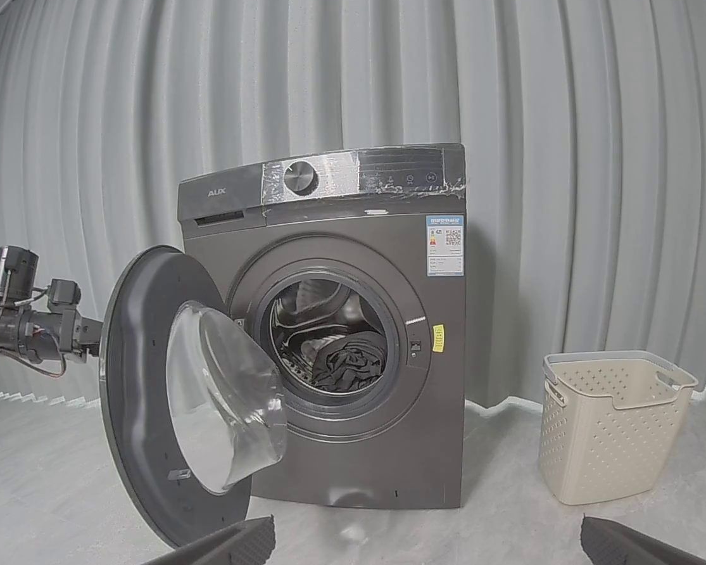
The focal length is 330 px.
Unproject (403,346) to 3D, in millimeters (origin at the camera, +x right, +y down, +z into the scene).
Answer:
(99, 124, 638)

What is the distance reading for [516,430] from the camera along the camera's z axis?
981 mm

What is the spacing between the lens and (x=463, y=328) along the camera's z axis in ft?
1.97

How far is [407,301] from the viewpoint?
62.3cm

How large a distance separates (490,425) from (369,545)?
0.65 meters

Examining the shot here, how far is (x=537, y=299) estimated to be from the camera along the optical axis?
42.29 inches

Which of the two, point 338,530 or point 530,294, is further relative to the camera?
point 530,294

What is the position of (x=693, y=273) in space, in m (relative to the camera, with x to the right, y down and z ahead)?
(1.288, -0.111, 0.873)

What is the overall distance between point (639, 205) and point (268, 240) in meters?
1.22

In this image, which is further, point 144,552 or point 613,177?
point 613,177

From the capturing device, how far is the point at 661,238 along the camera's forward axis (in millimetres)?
912

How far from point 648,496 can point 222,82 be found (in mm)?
1945

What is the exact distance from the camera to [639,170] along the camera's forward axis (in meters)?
0.90

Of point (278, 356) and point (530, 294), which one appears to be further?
point (530, 294)

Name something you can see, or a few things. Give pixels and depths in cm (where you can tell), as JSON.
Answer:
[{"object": "open door", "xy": [154, 403]}, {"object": "machine", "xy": [356, 289]}, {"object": "clothes", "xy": [337, 358], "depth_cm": 82.4}, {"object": "basket", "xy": [608, 427], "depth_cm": 54.5}]

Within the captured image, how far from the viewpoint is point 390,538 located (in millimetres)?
631

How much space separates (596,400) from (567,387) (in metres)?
0.08

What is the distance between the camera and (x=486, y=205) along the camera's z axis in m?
1.06
